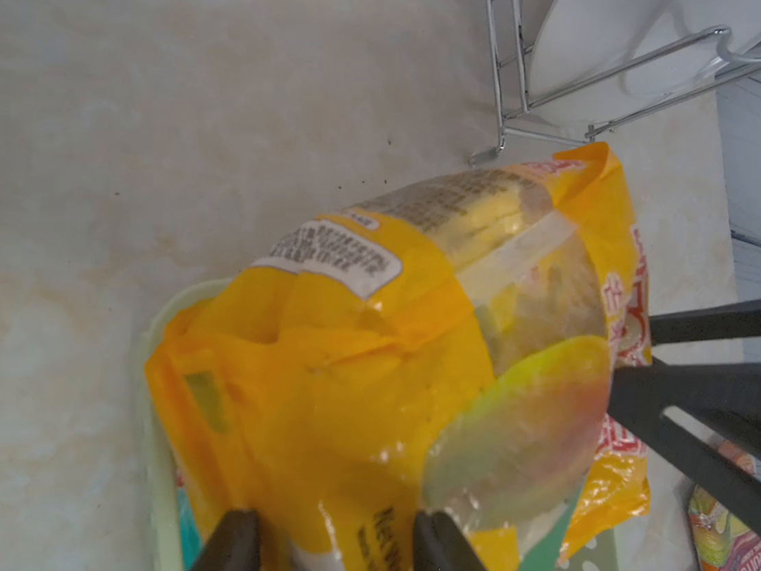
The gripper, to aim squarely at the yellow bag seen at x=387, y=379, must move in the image up.
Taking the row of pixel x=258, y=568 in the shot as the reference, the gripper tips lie above it.
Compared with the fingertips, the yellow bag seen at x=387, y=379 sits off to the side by 0.010 meters to the right.
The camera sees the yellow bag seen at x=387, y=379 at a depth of 0.077 meters.
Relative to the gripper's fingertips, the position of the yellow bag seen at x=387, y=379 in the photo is higher.
